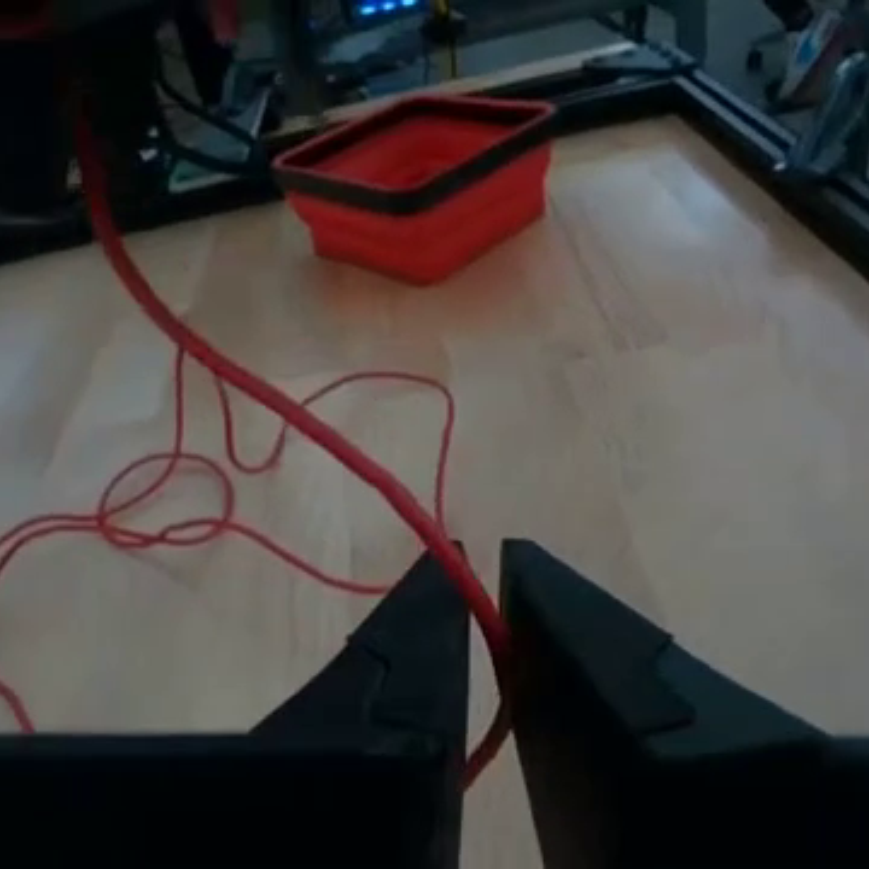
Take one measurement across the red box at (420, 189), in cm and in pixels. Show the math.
True span ≈ 12.9 cm
Edges: (315, 236), (549, 133)
Apparent span = √((549 − 315)² + (236 − 133)²) = 256 px
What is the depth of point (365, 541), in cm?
25.7
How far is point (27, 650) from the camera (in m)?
0.248
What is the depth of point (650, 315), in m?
0.326
